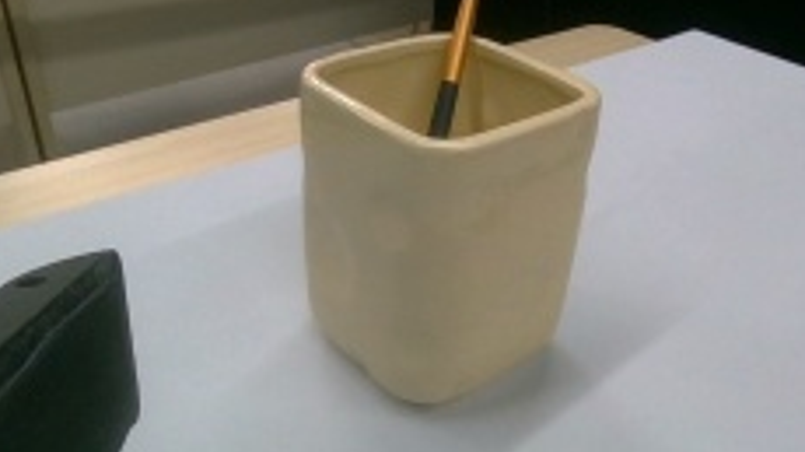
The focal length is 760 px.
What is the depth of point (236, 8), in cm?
156.4
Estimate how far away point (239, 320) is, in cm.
30.9
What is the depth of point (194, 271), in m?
0.34
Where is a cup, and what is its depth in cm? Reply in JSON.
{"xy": [453, 229], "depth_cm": 22.6}
